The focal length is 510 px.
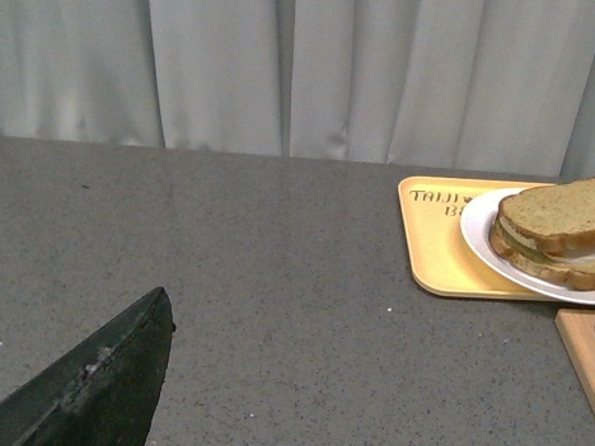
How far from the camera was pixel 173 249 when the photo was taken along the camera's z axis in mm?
566

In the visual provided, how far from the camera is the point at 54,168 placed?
71.0cm

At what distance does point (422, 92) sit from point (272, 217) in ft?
0.867

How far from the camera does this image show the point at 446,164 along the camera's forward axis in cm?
73.3

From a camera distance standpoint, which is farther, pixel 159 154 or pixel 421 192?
pixel 159 154

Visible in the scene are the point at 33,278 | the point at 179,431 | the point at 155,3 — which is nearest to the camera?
the point at 179,431

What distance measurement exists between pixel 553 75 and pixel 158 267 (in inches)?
21.39

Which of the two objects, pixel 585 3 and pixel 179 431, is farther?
pixel 585 3

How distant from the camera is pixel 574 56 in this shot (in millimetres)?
616

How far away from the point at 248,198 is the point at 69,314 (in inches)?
10.00

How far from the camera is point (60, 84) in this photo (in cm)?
74.8

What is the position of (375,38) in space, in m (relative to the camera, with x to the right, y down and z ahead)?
(0.101, -0.237, 0.643)

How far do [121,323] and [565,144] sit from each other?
0.742 meters

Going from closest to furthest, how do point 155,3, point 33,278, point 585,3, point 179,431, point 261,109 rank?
point 179,431
point 33,278
point 585,3
point 155,3
point 261,109

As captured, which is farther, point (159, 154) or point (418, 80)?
point (159, 154)

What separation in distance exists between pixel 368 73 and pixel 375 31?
2.22 inches

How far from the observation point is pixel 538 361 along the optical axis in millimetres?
432

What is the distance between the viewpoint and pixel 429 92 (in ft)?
2.186

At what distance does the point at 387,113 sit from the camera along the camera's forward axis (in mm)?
704

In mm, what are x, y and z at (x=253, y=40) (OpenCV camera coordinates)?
(-56, -237, 656)

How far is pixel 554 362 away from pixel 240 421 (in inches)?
10.73

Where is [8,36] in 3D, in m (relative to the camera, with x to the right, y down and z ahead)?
(-0.393, -0.255, 0.710)

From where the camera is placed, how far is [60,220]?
0.611 m
